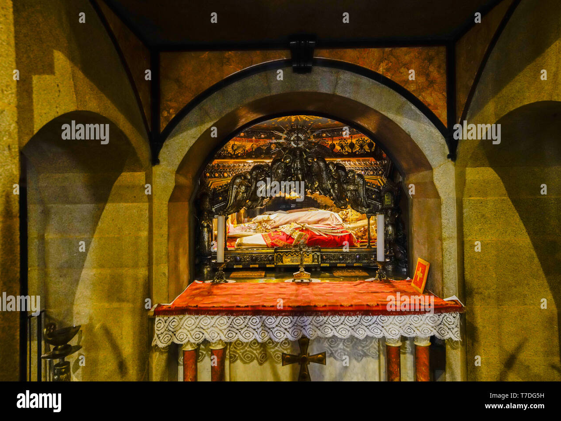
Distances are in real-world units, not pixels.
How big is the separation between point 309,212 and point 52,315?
323cm

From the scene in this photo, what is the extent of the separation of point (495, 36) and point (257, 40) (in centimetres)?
212

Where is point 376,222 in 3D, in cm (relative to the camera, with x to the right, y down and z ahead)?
(127, 16, 357)

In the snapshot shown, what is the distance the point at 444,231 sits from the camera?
278 centimetres

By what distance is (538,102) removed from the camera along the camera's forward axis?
2015mm

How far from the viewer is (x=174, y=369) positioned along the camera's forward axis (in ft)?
9.72

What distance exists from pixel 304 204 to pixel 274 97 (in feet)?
5.39

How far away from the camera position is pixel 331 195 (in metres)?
3.53

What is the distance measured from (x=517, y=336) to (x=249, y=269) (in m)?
3.02

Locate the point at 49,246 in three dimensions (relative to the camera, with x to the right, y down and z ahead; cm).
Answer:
(-239, 37, 279)

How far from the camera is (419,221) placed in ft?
10.7

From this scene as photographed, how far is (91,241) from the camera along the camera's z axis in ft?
9.10

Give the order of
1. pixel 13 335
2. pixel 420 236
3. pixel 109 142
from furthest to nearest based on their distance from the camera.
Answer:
pixel 420 236 → pixel 109 142 → pixel 13 335

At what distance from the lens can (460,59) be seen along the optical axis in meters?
2.69

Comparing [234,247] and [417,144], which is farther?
[234,247]

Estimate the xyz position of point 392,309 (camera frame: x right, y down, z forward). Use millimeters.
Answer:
(1094, 958, 2631)

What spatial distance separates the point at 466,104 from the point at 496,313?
208 centimetres

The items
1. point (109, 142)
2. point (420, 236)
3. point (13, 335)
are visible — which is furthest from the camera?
point (420, 236)

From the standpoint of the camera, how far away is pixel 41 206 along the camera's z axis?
274cm

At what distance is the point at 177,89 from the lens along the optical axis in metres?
2.86

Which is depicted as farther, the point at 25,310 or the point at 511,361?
the point at 511,361

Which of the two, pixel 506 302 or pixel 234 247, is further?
pixel 234 247

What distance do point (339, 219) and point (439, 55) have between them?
2.23 metres
